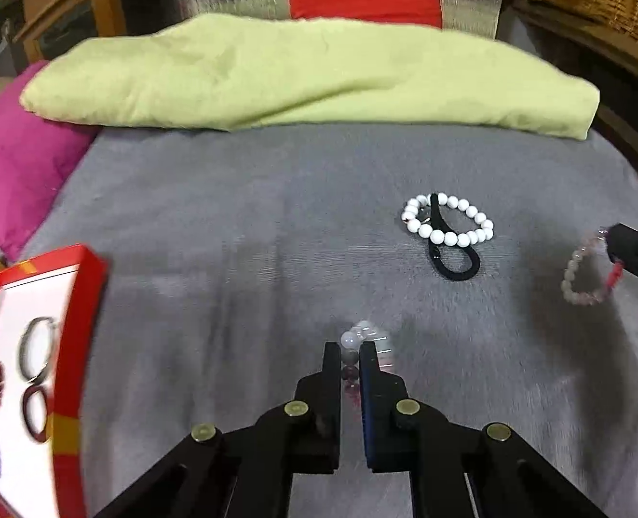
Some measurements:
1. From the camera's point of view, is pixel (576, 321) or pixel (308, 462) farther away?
Pixel (576, 321) is farther.
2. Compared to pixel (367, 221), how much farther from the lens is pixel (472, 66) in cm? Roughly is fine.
I'd say 8cm.
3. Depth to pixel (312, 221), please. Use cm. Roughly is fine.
Close to 22cm.
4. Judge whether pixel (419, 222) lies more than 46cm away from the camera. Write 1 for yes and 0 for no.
0
